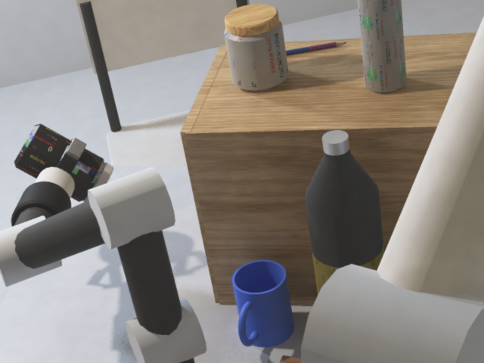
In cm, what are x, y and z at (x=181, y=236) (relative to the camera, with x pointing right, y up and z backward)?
(-9.5, -8.6, -158.6)

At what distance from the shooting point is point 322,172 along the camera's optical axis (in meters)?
1.175

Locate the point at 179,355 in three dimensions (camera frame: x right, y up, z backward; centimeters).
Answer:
(-6.9, -19.4, -112.9)

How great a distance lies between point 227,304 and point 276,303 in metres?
0.136

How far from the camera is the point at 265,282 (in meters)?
1.370

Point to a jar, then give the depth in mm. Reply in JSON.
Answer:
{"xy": [51, 153], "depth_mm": 1438}

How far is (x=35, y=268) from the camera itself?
1.225 m

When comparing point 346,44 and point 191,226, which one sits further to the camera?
point 191,226

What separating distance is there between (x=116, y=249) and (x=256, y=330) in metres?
0.344

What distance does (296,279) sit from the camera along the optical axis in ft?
4.523

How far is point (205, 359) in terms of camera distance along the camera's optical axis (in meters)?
1.341

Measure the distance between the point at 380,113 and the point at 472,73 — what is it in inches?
20.26

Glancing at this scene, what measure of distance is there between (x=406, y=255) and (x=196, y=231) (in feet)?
3.042

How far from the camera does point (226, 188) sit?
51.82 inches

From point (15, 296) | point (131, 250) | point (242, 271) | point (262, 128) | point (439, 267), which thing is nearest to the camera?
point (439, 267)

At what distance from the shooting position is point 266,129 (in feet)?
4.130

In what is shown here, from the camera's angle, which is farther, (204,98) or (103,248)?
(103,248)

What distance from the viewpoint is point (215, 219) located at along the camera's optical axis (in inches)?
53.07
